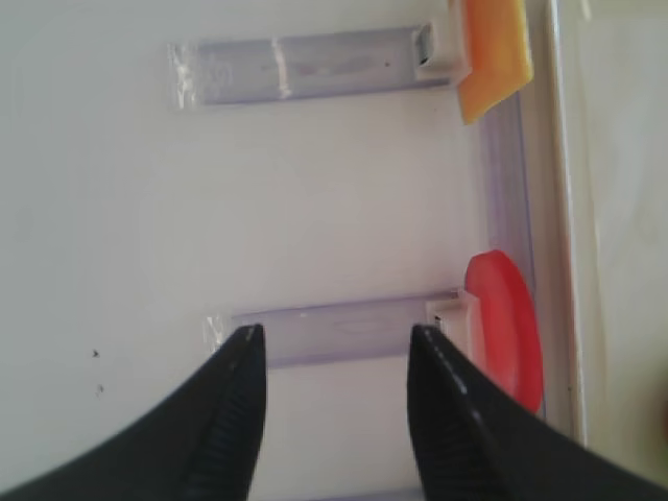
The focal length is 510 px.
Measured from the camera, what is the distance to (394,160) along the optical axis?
0.29 m

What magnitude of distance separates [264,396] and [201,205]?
0.19 m

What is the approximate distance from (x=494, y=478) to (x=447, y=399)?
0.078ft

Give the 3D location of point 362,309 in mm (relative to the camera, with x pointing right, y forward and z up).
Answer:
(16, 293, -46)

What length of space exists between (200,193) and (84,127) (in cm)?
7.2

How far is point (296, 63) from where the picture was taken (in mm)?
288

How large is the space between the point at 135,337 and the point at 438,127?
20.8 centimetres

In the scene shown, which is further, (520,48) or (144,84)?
(144,84)

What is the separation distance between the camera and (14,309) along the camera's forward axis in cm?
28.5

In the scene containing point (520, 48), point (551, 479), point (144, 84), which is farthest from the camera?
point (144, 84)

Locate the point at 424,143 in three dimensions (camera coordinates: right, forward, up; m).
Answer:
(0.051, 0.292, 0.048)

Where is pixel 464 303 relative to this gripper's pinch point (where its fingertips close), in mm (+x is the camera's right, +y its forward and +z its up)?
(65, 140, -10)

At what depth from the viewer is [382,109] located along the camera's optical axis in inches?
11.44

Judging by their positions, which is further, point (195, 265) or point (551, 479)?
point (195, 265)

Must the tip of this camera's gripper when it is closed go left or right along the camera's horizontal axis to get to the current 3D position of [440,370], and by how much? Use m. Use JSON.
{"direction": "right", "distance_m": 0.018}

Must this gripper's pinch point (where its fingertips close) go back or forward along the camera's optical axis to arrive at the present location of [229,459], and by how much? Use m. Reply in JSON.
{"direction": "back", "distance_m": 0.036}

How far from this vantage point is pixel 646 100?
0.969ft

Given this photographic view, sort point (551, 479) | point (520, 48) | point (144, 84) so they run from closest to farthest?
point (551, 479), point (520, 48), point (144, 84)

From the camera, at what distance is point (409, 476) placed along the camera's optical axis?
0.30 metres

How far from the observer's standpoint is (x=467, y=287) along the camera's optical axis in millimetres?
266

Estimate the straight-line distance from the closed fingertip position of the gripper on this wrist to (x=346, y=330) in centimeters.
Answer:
17.5

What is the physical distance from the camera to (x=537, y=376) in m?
0.21

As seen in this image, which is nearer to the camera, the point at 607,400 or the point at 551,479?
the point at 551,479

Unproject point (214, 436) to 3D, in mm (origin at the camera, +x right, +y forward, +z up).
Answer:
(-18, 75, -30)

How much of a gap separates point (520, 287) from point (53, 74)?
26.5 centimetres

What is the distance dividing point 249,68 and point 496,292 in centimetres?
17.8

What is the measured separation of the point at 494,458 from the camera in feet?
0.22
